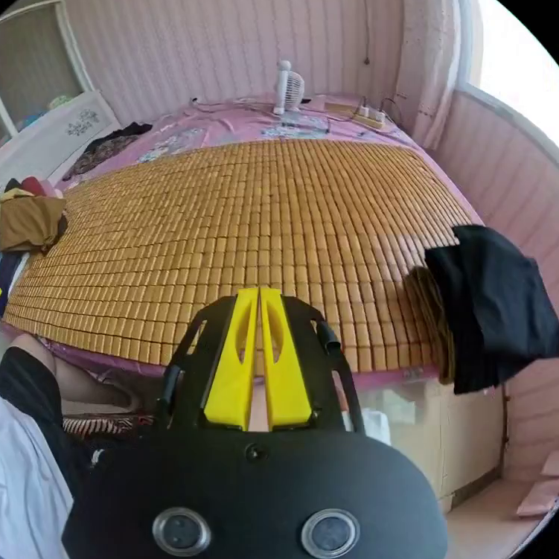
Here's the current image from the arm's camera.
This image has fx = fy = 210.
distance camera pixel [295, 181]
It's roughly 50.1 cm from the lens.
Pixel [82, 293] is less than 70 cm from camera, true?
yep
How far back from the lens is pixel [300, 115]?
Roughly 82.2 cm from the viewpoint.
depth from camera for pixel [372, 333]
Roughly 28.8 cm.
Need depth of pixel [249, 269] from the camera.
Looks like 35.7 cm.
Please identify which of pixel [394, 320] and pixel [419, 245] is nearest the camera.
Going with pixel [394, 320].
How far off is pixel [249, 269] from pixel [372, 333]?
Approximately 22.4 cm.
